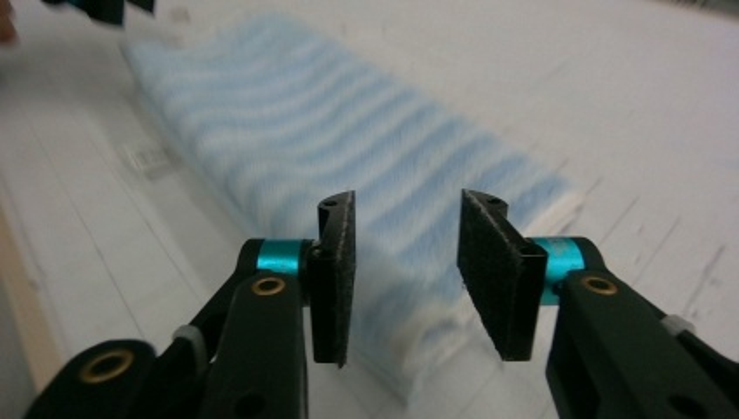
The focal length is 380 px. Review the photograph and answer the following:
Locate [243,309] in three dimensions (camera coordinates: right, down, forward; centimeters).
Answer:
(-2.0, 1.6, 6.1)

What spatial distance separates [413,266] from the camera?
0.163 meters

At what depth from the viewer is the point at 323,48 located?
0.291 m

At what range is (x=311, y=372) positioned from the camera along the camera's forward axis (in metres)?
0.139

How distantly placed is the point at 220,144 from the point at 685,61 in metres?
0.335

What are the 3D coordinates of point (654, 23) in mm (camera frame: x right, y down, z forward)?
(245, -159, 323)

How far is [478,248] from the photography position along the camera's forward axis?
0.090 m

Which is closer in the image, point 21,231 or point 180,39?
point 21,231

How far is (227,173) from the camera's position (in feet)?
0.657

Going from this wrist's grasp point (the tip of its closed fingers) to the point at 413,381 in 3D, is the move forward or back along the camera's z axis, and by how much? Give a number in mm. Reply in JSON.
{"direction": "forward", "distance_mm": 21}

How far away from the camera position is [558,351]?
2.70 inches

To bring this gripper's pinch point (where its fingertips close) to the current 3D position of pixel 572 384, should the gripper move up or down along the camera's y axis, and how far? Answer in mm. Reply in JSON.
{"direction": "down", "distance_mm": 23}

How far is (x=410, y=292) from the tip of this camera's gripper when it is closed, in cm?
4.9

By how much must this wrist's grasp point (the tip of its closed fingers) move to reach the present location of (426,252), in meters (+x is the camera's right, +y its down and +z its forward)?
(0.017, 0.013, 0.057)

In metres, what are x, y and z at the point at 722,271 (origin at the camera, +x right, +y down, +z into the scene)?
(0.154, 0.027, 0.164)

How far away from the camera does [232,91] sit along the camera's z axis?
0.837 ft

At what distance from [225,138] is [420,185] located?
4.51 inches

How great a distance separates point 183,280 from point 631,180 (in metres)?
0.229

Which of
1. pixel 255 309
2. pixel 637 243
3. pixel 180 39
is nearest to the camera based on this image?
pixel 255 309

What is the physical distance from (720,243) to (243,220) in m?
0.224

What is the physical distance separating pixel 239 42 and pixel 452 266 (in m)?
0.252

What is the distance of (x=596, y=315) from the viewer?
2.31 inches

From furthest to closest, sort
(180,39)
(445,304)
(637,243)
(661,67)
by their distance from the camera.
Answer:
(180,39), (661,67), (637,243), (445,304)

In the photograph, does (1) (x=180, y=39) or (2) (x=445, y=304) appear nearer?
(2) (x=445, y=304)

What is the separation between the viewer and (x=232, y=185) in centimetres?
19.6

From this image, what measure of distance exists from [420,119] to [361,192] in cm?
7.3
